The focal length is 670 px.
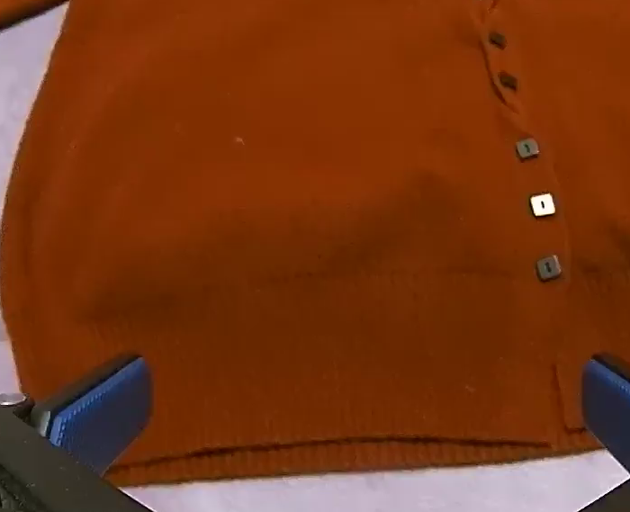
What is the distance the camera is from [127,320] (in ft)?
0.884

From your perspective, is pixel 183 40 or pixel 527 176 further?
pixel 183 40

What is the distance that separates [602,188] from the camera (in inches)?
11.15

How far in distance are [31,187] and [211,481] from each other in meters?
0.157

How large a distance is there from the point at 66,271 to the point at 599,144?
0.251 meters

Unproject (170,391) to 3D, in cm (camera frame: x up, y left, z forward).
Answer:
(-5.4, 5.7, 25.8)

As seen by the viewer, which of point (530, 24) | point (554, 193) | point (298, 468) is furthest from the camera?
point (530, 24)

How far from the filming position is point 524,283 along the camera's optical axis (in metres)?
0.268

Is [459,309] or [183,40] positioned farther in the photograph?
[183,40]

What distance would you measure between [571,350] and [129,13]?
28.9 centimetres

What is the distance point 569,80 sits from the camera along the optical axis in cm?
31.5

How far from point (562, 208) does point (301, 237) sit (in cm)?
11.5

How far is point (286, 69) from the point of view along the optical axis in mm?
324

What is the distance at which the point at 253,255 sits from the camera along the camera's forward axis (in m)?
0.274

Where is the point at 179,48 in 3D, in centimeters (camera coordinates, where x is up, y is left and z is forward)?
(10.7, 7.1, 33.3)

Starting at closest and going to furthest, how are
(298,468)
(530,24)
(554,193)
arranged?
(298,468) → (554,193) → (530,24)

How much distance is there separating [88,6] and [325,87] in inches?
6.04

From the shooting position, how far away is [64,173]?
11.75 inches

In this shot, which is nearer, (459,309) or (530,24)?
(459,309)

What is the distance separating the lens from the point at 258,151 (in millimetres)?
299

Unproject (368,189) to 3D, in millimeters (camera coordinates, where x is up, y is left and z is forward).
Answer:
(28, -22, 281)

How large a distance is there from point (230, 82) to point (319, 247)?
0.340ft

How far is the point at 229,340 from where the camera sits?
0.264 meters
